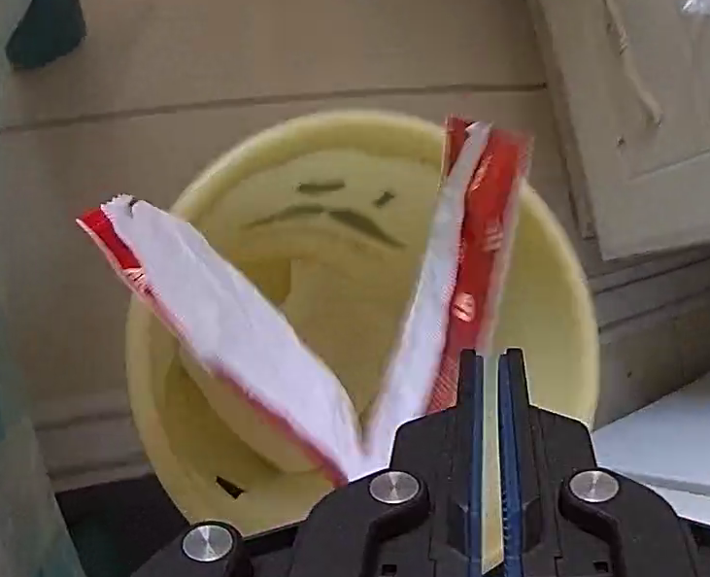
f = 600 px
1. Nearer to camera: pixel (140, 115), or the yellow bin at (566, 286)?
yellow bin at (566, 286)
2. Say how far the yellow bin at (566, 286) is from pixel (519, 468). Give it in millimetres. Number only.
214
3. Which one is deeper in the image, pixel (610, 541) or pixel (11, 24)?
pixel (11, 24)
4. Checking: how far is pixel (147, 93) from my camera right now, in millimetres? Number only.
470
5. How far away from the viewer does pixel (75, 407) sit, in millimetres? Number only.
442
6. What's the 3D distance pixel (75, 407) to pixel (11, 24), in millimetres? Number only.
293
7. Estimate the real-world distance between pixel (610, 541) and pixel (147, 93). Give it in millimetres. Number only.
495
